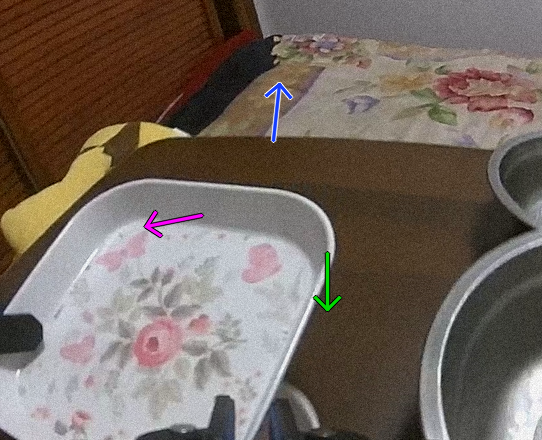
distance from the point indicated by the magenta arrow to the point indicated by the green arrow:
5 inches.
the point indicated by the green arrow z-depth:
11 inches.
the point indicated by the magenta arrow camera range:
9 inches.
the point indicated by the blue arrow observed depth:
50 inches.
